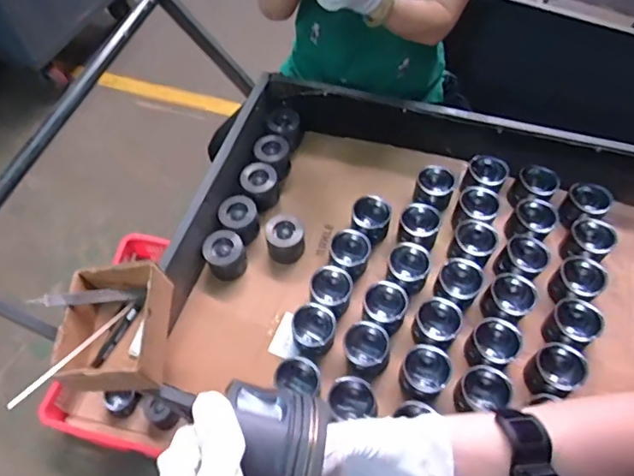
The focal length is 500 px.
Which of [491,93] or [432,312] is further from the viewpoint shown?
[491,93]

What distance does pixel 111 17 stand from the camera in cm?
232.4

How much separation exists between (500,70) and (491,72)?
0.03m

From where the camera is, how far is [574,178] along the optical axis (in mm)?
1126

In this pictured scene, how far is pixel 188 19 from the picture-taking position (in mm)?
1073

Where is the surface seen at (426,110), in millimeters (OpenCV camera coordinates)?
(241, -283, 1123)

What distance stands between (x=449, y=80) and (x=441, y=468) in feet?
3.59

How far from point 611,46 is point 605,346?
0.71m

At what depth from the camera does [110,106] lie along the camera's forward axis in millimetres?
1879

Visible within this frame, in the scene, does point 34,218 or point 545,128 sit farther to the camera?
point 34,218

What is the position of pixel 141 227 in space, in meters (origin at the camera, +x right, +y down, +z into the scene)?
(-0.620, -0.038, 1.724)

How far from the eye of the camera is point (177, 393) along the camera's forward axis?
82.3 centimetres

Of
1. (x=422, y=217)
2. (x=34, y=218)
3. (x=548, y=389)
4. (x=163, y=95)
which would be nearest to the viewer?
(x=548, y=389)

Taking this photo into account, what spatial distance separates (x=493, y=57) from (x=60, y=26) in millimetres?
1564

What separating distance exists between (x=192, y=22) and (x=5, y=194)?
0.54 m

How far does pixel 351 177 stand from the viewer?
3.891 ft

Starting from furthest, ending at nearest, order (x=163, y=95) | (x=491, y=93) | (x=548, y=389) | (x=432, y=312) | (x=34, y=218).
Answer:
(x=163, y=95)
(x=34, y=218)
(x=491, y=93)
(x=432, y=312)
(x=548, y=389)

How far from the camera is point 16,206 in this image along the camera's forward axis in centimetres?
164.4

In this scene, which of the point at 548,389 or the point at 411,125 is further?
the point at 411,125

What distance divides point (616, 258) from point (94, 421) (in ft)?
4.43

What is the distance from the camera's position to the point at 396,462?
14.93 inches

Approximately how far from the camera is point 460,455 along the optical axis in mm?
397

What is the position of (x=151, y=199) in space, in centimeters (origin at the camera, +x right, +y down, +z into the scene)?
(-57.0, -13.4, 167.7)
